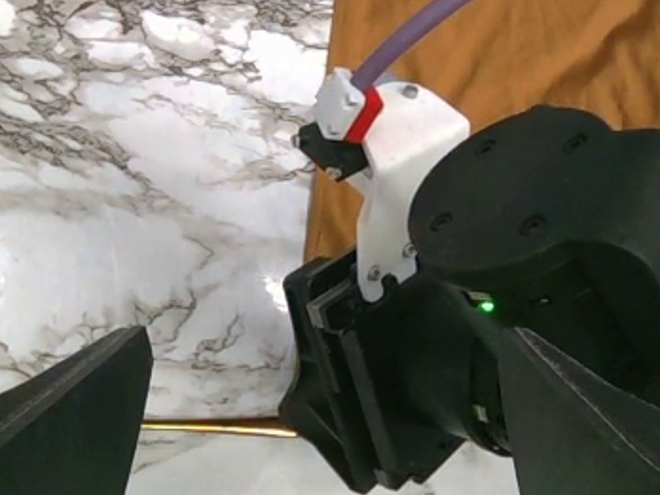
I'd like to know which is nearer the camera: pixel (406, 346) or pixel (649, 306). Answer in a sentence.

Pixel (649, 306) is closer to the camera.

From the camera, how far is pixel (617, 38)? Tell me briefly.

Looks like 55 centimeters.

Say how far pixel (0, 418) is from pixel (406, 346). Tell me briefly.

19 centimeters

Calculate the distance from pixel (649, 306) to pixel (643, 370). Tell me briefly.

3 centimeters

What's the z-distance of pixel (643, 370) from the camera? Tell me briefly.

18 centimeters, roughly.

